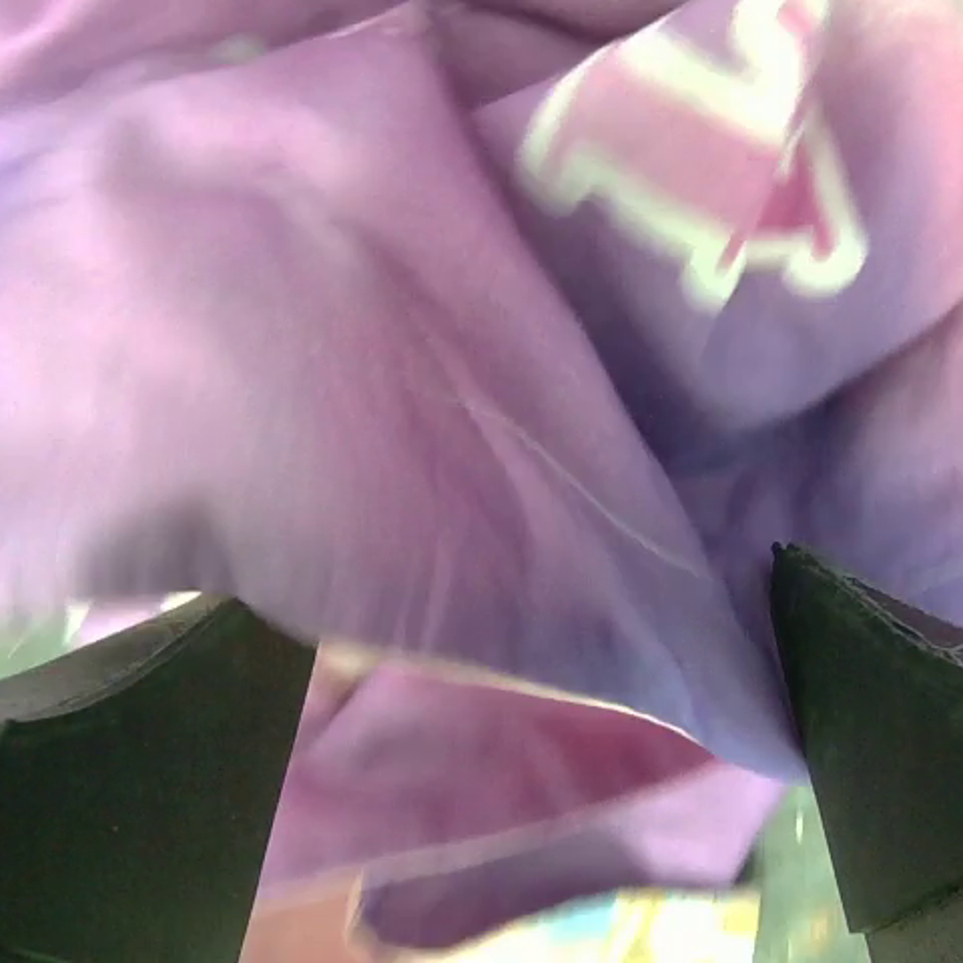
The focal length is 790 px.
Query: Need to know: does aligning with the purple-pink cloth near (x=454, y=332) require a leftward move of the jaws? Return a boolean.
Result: True
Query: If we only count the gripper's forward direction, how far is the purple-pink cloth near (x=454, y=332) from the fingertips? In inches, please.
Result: 0.8
